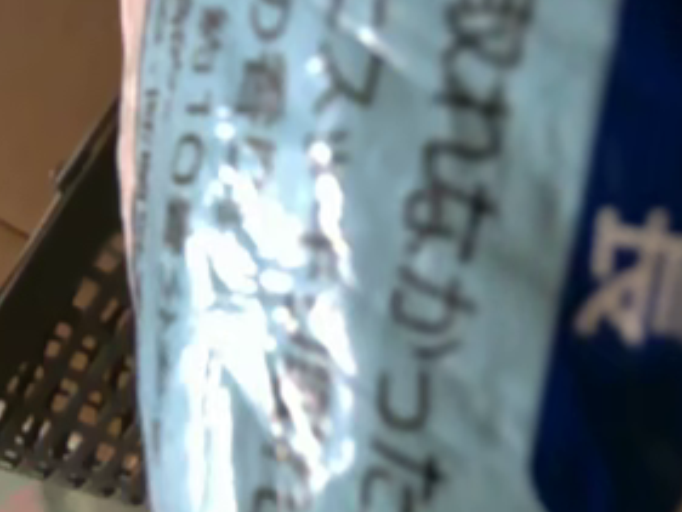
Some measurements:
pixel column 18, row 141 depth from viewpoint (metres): 0.886
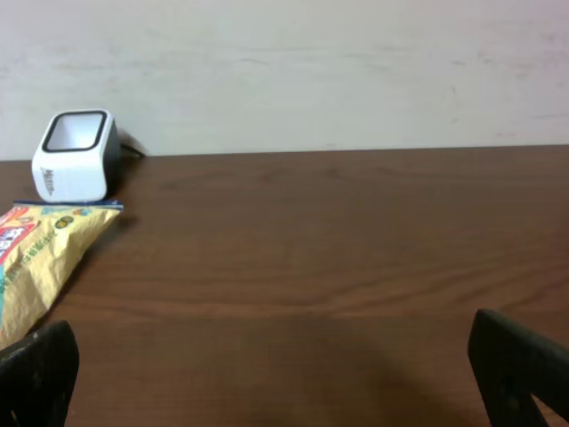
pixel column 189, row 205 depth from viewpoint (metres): 0.474
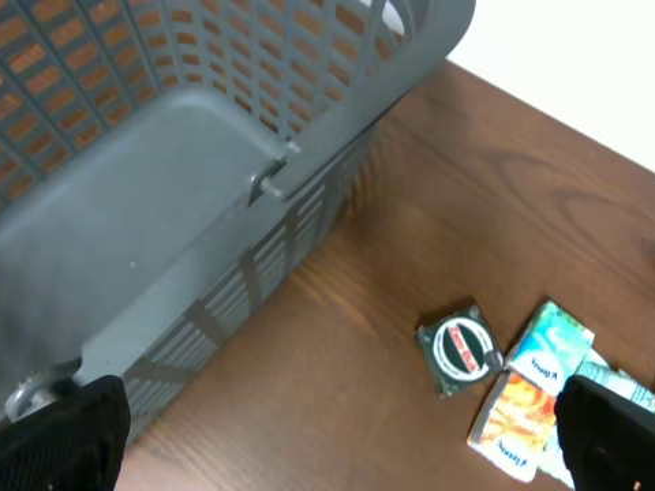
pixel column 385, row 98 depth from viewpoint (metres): 0.177
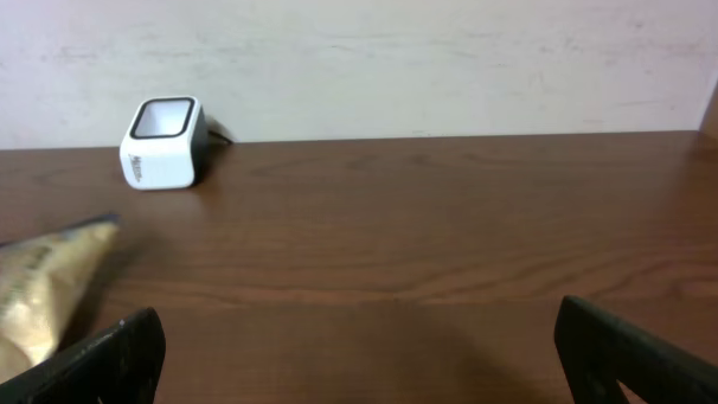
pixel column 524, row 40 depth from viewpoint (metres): 0.543
